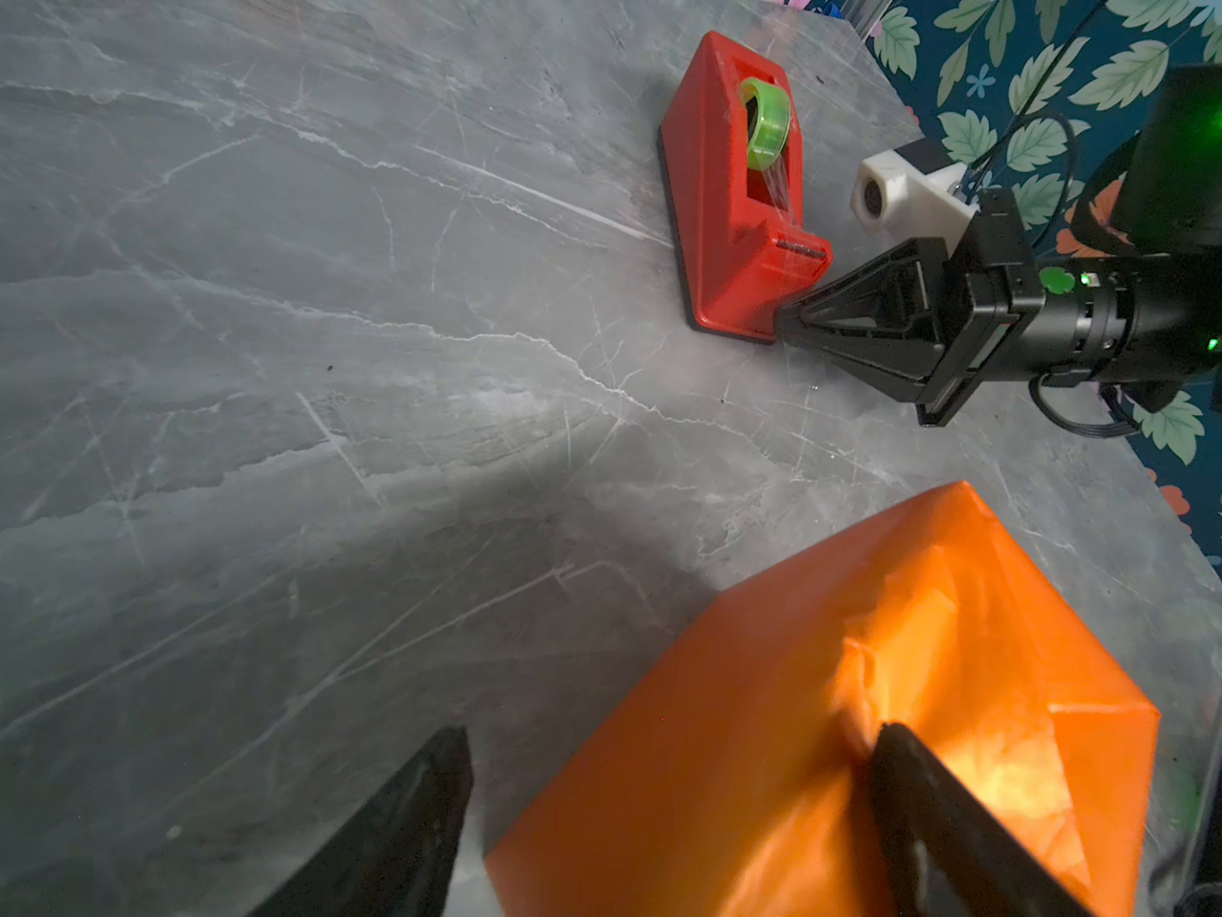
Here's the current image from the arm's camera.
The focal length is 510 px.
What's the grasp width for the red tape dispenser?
Probably around 7.9 centimeters.
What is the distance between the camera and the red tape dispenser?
It's about 25.8 centimeters away.
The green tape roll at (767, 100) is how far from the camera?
About 27.8 centimeters from the camera.
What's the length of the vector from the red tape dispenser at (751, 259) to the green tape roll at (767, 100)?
Roughly 9.1 centimeters.
